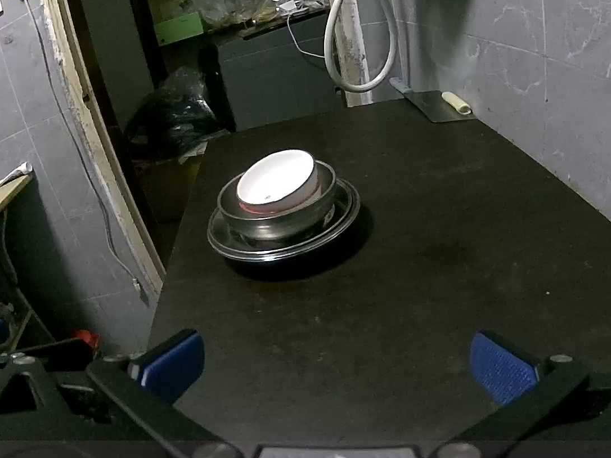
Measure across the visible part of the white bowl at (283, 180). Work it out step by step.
Physical span ≈ 9.1 cm
Edge pixels: (236, 192), (317, 172)
Apparent span = √((317 - 236)² + (192 - 172)²) = 83 px
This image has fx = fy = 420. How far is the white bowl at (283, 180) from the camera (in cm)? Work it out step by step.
Distance = focal length · physical span / apparent span = 420 · 9.1 / 83 = 46.0 cm
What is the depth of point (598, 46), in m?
0.344
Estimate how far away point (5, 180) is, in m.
0.948
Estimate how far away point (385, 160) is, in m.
0.601
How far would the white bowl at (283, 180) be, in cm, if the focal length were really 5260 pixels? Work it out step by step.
Distance = focal length · physical span / apparent span = 5260 · 9.1 / 83 = 576.7 cm
